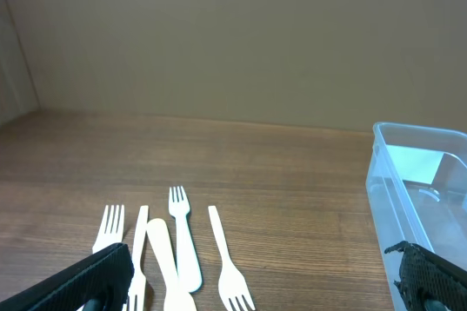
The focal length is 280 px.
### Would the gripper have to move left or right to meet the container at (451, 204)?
right

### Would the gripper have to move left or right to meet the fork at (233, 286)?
left

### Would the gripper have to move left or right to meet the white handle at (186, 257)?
left

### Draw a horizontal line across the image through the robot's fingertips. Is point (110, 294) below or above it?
below

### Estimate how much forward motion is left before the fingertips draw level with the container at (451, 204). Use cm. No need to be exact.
~27 centimetres

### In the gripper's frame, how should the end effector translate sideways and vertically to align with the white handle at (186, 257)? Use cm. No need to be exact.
left by 8 centimetres and down by 15 centimetres

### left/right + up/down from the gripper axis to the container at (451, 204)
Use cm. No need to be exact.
right by 27 centimetres and down by 17 centimetres

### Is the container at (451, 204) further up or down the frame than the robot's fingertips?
up

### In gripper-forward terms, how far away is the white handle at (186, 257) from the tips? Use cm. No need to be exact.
~15 centimetres

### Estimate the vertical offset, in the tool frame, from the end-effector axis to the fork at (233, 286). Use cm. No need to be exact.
down by 16 centimetres

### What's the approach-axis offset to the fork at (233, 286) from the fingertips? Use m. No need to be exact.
~0.12 metres

